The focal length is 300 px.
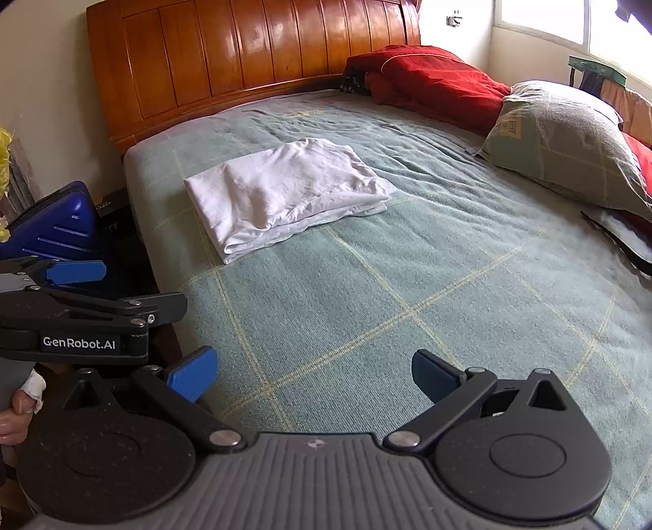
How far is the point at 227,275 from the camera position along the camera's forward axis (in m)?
0.330

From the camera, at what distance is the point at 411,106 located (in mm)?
814

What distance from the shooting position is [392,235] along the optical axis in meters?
0.360

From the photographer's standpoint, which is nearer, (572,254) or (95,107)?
(572,254)

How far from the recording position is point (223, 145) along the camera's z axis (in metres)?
0.611

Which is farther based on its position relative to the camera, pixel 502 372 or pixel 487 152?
pixel 487 152

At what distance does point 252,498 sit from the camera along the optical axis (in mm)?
38

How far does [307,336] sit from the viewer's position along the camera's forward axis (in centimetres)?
26.5

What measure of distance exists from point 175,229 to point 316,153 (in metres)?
0.265

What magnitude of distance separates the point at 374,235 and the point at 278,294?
14.3 centimetres

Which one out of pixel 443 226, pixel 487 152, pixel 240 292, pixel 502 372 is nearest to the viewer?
pixel 502 372

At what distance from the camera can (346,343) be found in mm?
256

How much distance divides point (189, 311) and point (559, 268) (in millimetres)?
468

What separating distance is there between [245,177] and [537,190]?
555 mm

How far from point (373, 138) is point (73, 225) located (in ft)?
2.453

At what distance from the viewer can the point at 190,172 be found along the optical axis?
52.2cm

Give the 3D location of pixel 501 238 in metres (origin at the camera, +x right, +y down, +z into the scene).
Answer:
(0.253, -0.053, 0.357)

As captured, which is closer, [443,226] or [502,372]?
[502,372]

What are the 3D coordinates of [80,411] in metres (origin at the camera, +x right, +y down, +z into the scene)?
(-0.055, 0.031, 0.049)

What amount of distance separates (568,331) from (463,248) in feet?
0.549

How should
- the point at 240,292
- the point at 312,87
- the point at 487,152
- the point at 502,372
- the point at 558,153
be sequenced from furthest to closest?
1. the point at 312,87
2. the point at 487,152
3. the point at 558,153
4. the point at 240,292
5. the point at 502,372

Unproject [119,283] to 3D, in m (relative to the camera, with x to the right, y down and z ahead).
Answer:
(-0.562, 0.017, 0.731)

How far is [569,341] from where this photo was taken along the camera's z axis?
230mm
